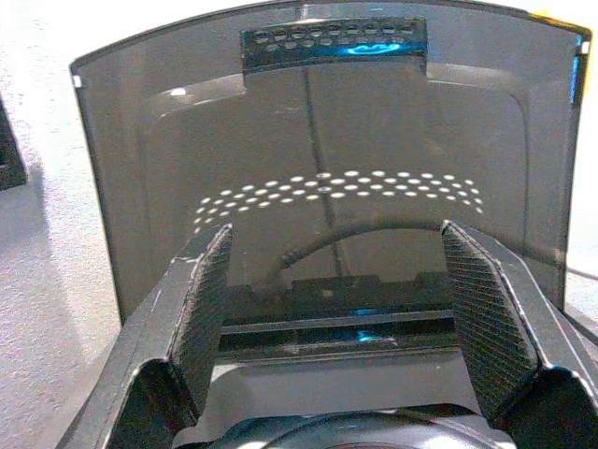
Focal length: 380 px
Checking the spot at <75, 208> against the spot at <297, 158>, the farther from the camera turns out to be the spot at <75, 208>.
Measured from the camera, the spot at <417, 177> is 34.5 centimetres away.
The picture puts the spot at <445, 130> at a depth of 33.3 centimetres.
From the viewpoint of this photo, the spot at <142, 184> is 33.6 centimetres away.
The distance between the lens and the spot at <82, 130> is 32.3 centimetres.
